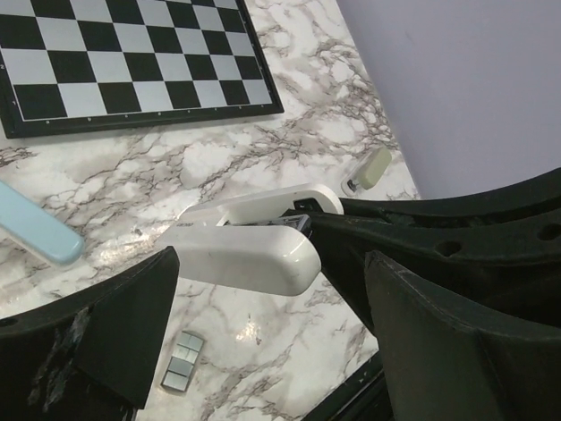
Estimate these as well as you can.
estimated 3D distance, the white bar at <242, 258> to the stapler at <32, 231> - 0.218 m
the stapler at <32, 231> vs the white bar at <242, 258> nearer - the white bar
the spot at pixel <67, 37> z-depth - 0.355 m
farther-by the spot at pixel <207, 191> vs the spot at pixel <549, 246> - 0.309 m
depth to the spot at pixel <530, 215> - 0.130 m
